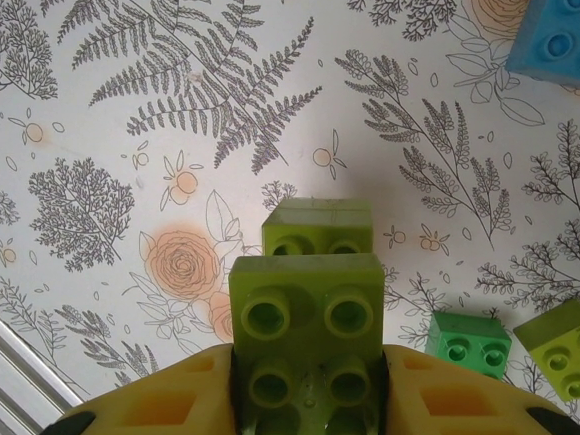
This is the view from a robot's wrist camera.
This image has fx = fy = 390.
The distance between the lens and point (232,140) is 18.3 cm.
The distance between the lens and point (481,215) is 17.4 cm.
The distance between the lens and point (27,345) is 23.4 cm.
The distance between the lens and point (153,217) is 20.0 cm.
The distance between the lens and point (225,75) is 17.6 cm.
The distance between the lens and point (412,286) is 18.8 cm.
